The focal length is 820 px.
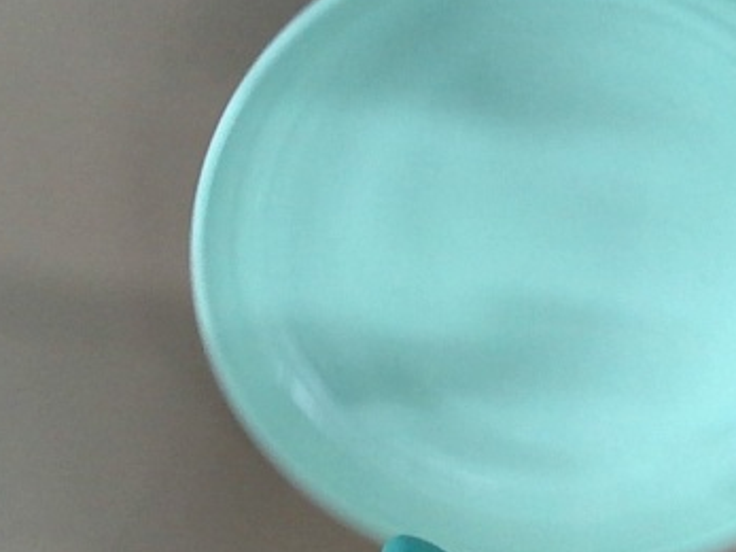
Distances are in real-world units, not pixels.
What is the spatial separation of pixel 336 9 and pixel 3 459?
215 millimetres

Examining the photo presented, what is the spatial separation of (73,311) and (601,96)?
180 millimetres

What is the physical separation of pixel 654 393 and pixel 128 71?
0.181m

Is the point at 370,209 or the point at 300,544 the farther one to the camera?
the point at 300,544

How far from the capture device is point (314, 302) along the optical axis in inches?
9.83

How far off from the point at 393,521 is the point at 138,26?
0.166m

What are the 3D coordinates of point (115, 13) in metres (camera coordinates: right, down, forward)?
(-0.067, -0.071, 0.231)

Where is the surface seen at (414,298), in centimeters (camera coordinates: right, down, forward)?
(1.5, 0.7, 24.8)

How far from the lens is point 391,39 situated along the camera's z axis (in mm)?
210

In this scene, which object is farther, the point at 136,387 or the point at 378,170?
the point at 136,387

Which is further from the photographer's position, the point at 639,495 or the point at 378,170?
the point at 639,495

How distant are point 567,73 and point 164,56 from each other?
0.110 meters

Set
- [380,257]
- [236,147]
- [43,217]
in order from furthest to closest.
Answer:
[43,217]
[380,257]
[236,147]

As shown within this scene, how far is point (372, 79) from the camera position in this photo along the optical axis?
0.217 metres

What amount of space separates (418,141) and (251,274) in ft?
0.200

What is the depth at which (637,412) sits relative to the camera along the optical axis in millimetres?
251

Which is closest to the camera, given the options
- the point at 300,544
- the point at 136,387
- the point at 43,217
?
the point at 43,217

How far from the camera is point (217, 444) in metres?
0.294

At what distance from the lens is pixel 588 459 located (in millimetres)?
260

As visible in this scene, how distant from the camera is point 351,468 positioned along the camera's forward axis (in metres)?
0.264

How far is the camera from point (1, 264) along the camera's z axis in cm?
27.5

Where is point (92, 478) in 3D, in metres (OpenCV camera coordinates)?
(-0.100, 0.075, 0.311)

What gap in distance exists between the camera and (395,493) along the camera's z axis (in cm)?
26.7
